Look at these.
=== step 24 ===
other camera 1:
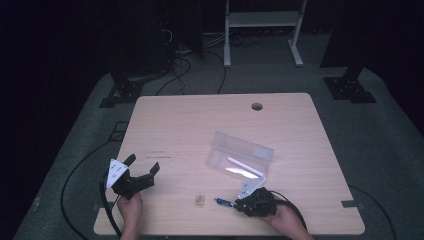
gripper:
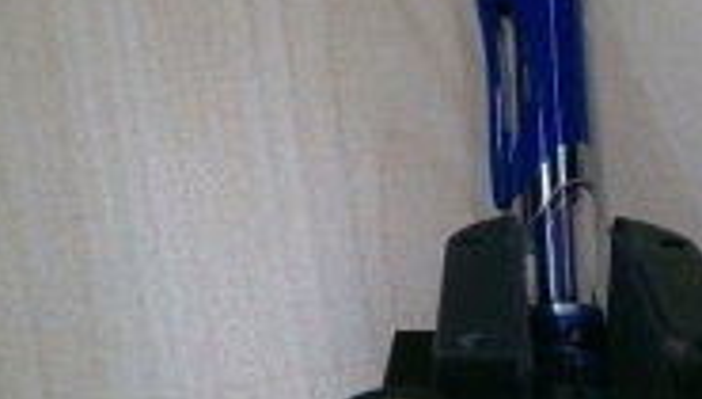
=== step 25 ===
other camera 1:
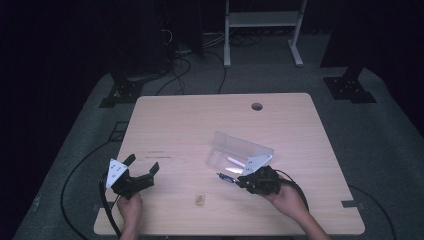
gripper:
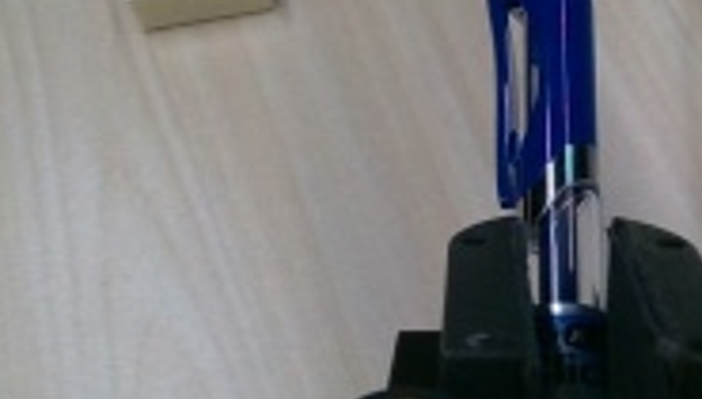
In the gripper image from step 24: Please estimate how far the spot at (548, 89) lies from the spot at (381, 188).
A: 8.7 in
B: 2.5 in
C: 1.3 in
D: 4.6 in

C

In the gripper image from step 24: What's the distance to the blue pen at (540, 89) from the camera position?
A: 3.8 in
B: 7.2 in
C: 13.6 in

A

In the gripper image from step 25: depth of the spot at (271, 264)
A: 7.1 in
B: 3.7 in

A

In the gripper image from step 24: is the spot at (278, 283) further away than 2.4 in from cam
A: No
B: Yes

B

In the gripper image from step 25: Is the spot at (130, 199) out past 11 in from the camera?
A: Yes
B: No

B

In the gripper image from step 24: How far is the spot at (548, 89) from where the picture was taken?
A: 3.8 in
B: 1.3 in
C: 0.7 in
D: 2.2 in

A

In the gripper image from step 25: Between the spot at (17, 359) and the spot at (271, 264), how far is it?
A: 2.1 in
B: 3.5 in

A

